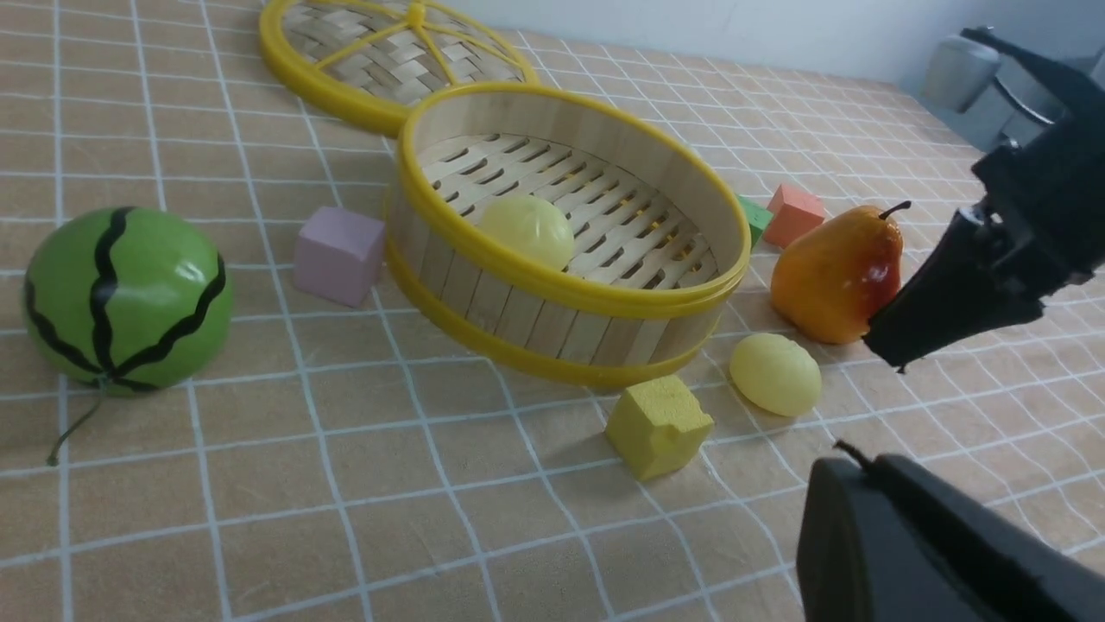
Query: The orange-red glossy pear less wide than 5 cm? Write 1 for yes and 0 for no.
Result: 0
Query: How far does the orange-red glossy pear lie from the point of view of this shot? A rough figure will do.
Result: approximately 50 cm
